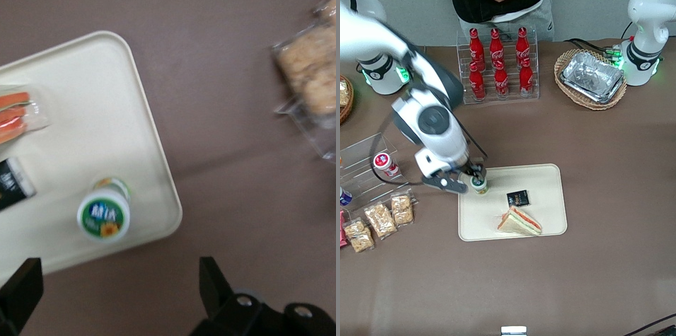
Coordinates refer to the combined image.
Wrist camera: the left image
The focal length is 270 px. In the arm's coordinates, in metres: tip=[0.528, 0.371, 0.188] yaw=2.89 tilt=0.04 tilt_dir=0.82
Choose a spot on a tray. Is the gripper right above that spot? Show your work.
Tray: at (144, 177)
Spot straight below the gripper: (136, 182)
Error right in the image ≈ 0.012 m
Error up in the image ≈ 0.007 m
Image right, in the arm's axes = (cos(yaw), sin(yaw)) = (cos(2.89), sin(2.89)) = (-0.969, 0.249)
Image up, in the arm's axes = (-sin(yaw), cos(yaw)) = (-0.249, -0.969)
Move = error right * image right + error up * image up = 0.012 * (-0.969, 0.249) + 0.007 * (-0.249, -0.969) = (-0.013, -0.004) m
New position = tip + move = (0.528, 0.371) + (-0.013, -0.004) = (0.515, 0.367) m
Distance to move = sqrt((-0.013)^2 + (-0.004)^2) = 0.014 m
Lined up (within 0.02 m)? 0.014 < 0.02, so yes
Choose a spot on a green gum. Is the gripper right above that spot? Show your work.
Green gum: at (103, 216)
Spot straight below the gripper: (136, 182)
Error right in the image ≈ -0.029 m
Error up in the image ≈ -0.013 m
Image right, in the arm's axes = (cos(yaw), sin(yaw)) = (cos(2.89), sin(2.89)) = (-0.969, 0.249)
Image up, in the arm's axes = (-sin(yaw), cos(yaw)) = (-0.249, -0.969)
Move = error right * image right + error up * image up = -0.029 * (-0.969, 0.249) + (-0.013) * (-0.249, -0.969) = (0.031, 0.005) m
New position = tip + move = (0.528, 0.371) + (0.031, 0.005) = (0.559, 0.376) m
Distance to move = sqrt(0.031^2 + 0.005^2) = 0.031 m
Lined up (within 0.02 m)? 0.031 >= 0.02, so no
